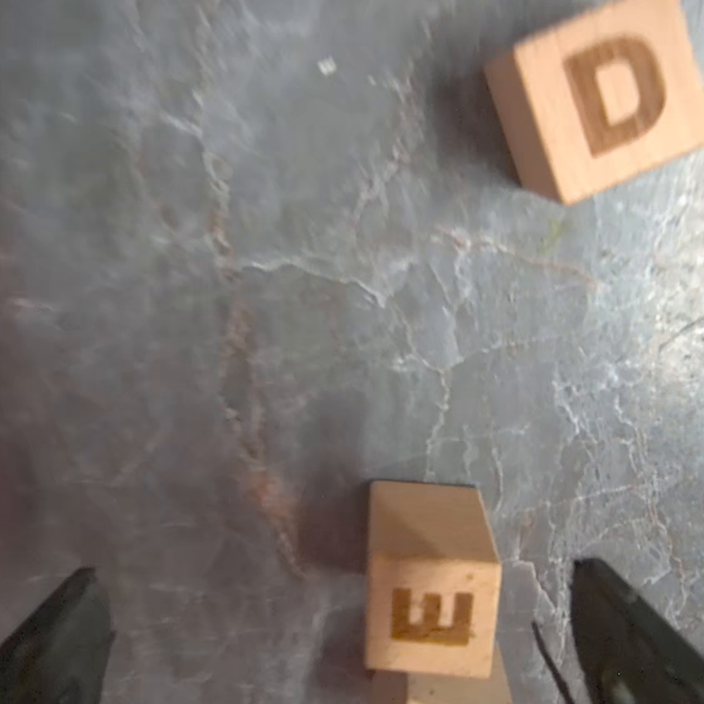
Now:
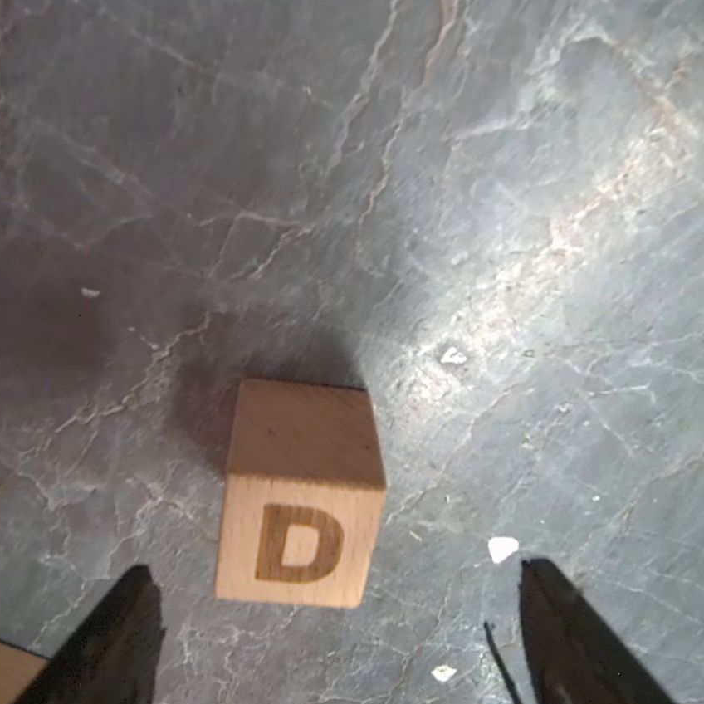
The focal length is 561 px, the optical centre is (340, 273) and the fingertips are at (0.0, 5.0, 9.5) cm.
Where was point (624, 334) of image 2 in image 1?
out of view
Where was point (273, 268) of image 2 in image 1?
out of view
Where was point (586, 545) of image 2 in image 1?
out of view
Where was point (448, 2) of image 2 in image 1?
out of view
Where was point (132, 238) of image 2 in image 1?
out of view
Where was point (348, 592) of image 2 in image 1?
[695, 121]
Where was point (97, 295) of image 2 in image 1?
[334, 66]
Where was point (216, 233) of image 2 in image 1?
out of view
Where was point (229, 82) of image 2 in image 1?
out of view
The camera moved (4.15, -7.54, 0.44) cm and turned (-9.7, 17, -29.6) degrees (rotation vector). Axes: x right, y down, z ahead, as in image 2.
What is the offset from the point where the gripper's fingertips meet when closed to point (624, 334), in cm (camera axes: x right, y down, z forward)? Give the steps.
Same point in image 1: out of view, so can't triangulate
Depth ≈ 12.9 cm
Right of the camera = (x - centre x) * depth / focal length = (624 - 340) * 12.9 / 561 = 6.5 cm
Down from the camera = (y - centre y) * depth / focal length = (334 - 273) * 12.9 / 561 = 1.4 cm
Offset = (right, down, depth) - fingertips = (6.5, 1.4, 12.9) - (0.0, 5.0, 9.5) = (6.5, -3.6, 3.4) cm
Is that point where the fingertips would close? no
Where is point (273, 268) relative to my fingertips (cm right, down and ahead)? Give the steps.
Same point in image 1: out of view, so can't triangulate
Depth ≈ 11.7 cm
Right of the camera = (x - centre x) * depth / focal length = (273 - 340) * 11.7 / 561 = -1.4 cm
Down from the camera = (y - centre y) * depth / focal length = (268 - 273) * 11.7 / 561 = -0.1 cm
Offset = (right, down, depth) - fingertips = (-1.4, -0.1, 11.7) - (0.0, 5.0, 9.5) = (-1.4, -5.1, 2.2) cm
Is that point where the fingertips would close? no
